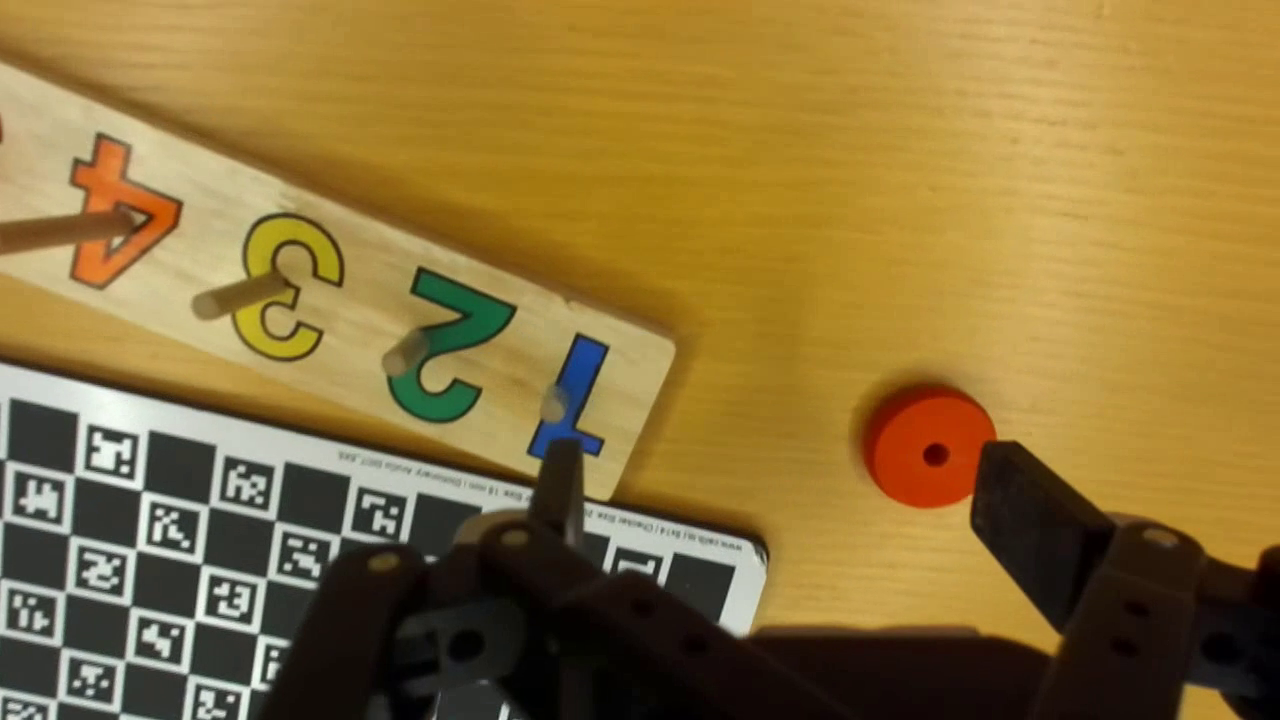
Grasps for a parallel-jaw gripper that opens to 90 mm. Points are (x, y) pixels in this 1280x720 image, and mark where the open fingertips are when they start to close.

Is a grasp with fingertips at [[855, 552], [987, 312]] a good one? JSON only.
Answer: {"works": true}

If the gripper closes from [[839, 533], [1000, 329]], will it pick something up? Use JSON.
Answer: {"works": true}

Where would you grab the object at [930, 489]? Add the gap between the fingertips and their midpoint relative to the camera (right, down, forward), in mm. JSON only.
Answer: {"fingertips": [[836, 414], [995, 464]], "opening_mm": 51, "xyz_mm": [82, 22, 219]}

